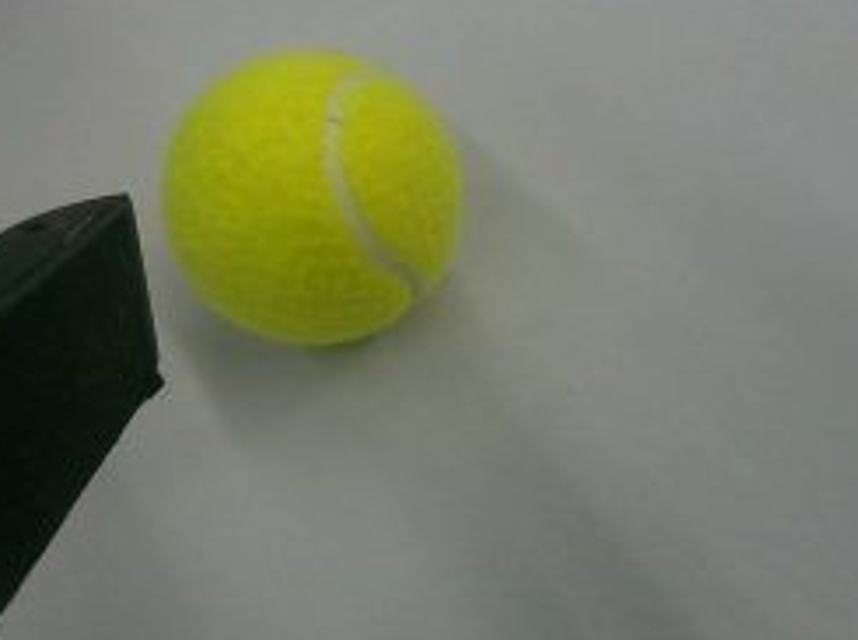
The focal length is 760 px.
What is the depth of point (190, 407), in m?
0.182
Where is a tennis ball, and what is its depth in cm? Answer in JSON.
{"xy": [313, 197], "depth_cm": 14.6}
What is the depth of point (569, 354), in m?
0.188
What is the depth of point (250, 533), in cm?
16.5
